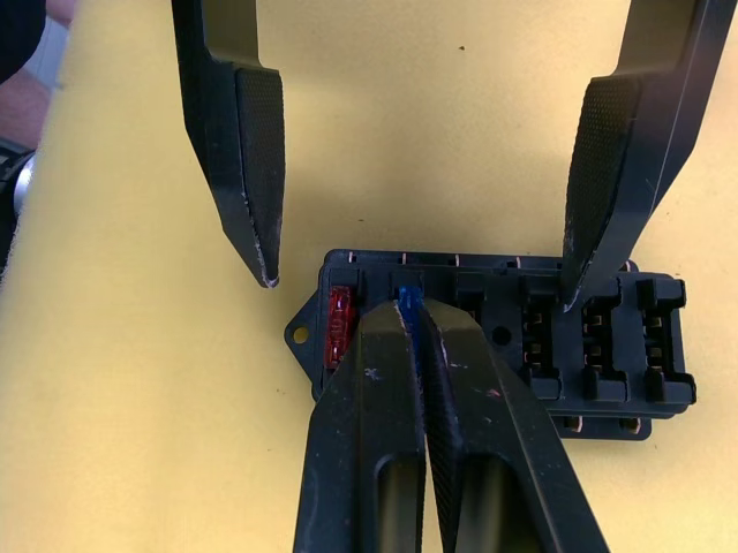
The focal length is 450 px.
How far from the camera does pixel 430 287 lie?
4.46 inches

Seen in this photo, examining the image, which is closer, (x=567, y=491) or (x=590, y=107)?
(x=567, y=491)

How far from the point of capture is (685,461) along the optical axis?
4.80 inches

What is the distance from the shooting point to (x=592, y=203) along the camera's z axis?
0.094m

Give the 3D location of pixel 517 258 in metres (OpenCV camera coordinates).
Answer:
(0.041, -0.005, 0.124)

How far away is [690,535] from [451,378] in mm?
104

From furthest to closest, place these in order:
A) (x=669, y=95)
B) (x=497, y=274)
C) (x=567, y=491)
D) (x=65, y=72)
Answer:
(x=65, y=72), (x=497, y=274), (x=669, y=95), (x=567, y=491)

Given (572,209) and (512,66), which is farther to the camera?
(512,66)

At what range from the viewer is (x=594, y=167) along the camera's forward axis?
9.5 centimetres

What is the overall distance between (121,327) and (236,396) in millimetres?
41

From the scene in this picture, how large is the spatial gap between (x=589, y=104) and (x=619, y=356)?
5.8cm

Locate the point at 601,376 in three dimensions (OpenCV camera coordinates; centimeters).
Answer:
(5.3, 2.3, 10.3)

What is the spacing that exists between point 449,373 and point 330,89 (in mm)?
115

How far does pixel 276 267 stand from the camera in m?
0.106

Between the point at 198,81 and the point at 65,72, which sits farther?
the point at 65,72

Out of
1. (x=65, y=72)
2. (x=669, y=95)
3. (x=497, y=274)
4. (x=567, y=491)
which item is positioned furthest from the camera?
(x=65, y=72)

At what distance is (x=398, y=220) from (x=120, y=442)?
102 mm

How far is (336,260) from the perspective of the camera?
0.119 m

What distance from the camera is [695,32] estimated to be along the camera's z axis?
76mm

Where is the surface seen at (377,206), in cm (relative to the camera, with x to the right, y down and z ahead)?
(0.3, -2.2, 14.0)

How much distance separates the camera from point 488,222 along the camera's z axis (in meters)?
0.139

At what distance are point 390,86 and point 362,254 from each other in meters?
0.064

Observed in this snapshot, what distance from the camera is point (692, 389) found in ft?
0.325
